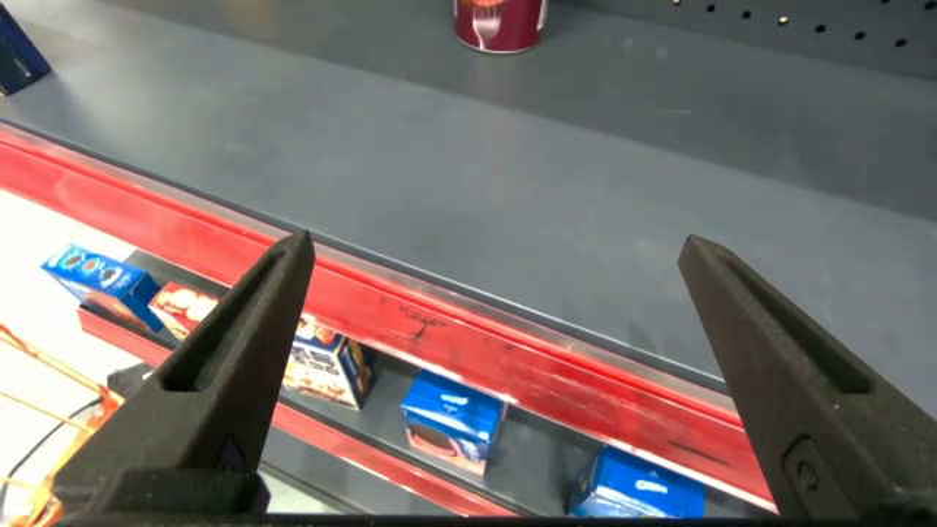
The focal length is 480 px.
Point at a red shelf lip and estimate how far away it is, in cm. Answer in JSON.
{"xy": [639, 409], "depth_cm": 22.9}
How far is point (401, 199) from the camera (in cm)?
27.4
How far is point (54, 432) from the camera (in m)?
1.072
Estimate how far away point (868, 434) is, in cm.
6.9
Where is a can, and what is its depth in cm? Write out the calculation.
Pixel: (499, 24)
Edge pixels: (454, 27), (542, 27)
Size in pixels = 542 - 454 = 88 px
True size ≈ 6.5 cm
Distance from the camera = focal length · true size / size in pixels = 480 · 6.5 / 88 = 35.5 cm
